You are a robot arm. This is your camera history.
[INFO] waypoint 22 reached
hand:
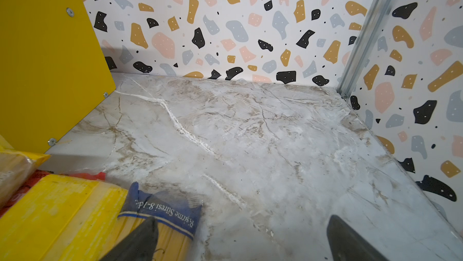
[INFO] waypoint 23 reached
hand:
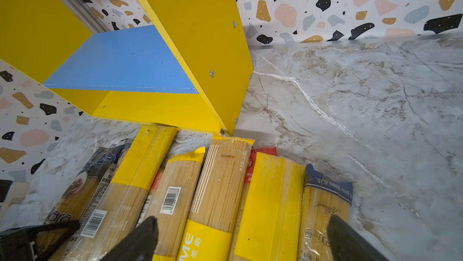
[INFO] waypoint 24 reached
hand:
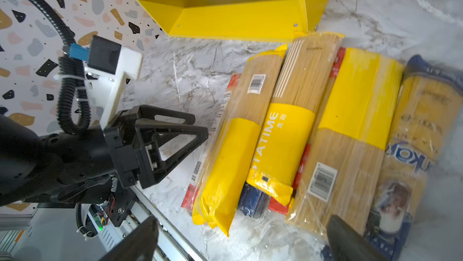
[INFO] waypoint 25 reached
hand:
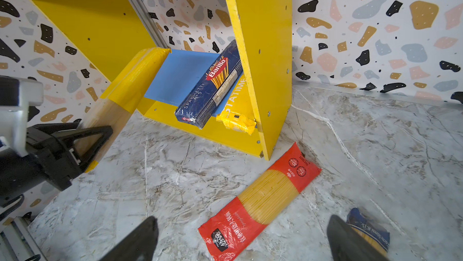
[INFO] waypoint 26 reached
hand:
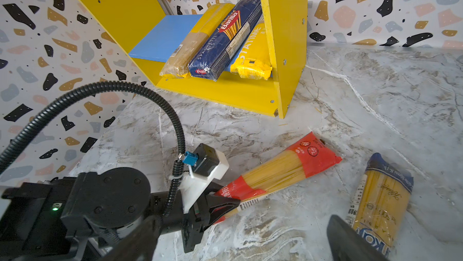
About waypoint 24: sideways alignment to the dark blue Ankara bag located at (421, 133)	right: 21.2 cm
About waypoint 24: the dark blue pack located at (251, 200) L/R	right
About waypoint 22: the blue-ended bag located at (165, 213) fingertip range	9.4 cm
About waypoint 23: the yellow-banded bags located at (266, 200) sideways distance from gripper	right: 3.7 cm
